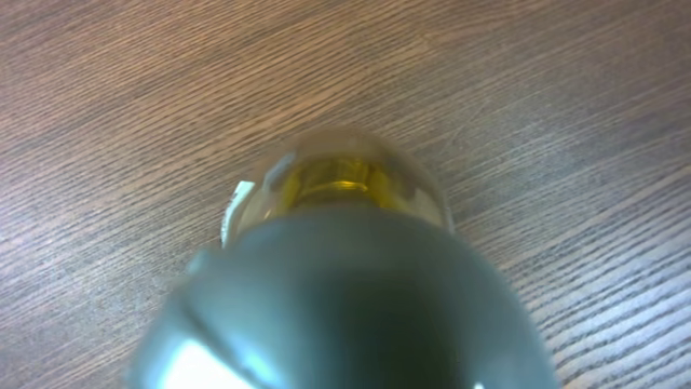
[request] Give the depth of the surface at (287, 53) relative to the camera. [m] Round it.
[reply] About 0.19 m from the camera.
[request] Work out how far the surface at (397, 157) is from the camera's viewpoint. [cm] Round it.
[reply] It's roughly 19 cm from the lens.
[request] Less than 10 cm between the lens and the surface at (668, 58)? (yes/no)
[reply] No
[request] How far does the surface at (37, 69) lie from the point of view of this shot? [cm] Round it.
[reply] That's 19 cm.
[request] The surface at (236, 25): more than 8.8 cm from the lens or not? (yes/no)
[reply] Yes
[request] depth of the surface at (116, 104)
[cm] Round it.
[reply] I'd estimate 19 cm.
